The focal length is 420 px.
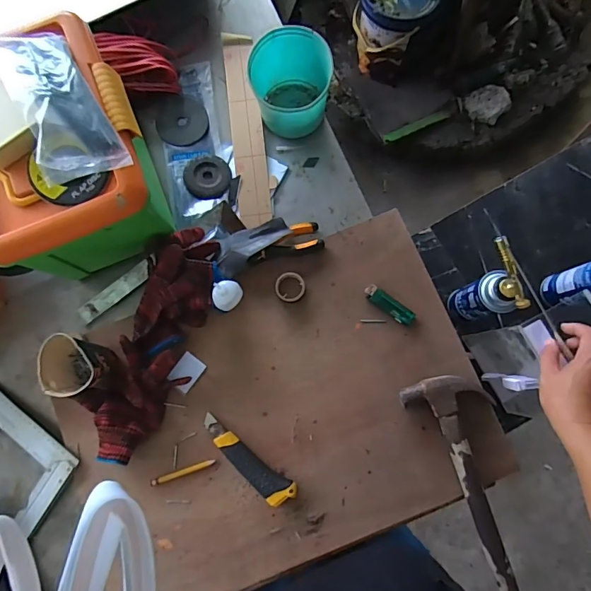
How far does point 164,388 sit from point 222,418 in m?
0.096

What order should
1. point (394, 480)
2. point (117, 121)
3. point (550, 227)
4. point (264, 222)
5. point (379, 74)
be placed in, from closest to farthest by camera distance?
point (117, 121), point (394, 480), point (264, 222), point (550, 227), point (379, 74)

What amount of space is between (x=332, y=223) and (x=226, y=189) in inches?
7.19

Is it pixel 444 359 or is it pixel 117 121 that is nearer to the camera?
pixel 117 121

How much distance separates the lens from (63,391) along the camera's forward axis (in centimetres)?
55.9

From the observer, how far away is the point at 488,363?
770 mm

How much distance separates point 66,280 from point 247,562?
1.658ft

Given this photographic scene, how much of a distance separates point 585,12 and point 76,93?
5.362 feet

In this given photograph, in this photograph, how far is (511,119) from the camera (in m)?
1.347

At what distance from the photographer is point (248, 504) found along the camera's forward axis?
59.5 centimetres

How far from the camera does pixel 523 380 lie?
61.0 cm

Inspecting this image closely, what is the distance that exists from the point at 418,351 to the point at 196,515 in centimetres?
39.6

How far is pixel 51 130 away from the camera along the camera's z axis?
0.485 meters

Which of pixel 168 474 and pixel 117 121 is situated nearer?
pixel 117 121

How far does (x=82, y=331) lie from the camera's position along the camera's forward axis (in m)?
0.654

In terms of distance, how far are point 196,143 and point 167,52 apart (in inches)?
6.21

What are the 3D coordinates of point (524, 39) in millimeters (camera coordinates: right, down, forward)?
(738, -827, 1356)

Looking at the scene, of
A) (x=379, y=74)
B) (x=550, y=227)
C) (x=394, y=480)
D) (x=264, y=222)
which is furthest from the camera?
(x=379, y=74)

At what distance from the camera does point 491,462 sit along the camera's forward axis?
59.4 cm

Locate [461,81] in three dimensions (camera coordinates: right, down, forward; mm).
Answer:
(543, -697, 1371)

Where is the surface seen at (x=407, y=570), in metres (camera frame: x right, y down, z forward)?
(0.132, 0.324, 0.495)

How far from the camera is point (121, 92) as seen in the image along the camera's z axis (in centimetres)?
53.3

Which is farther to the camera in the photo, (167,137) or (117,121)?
(167,137)
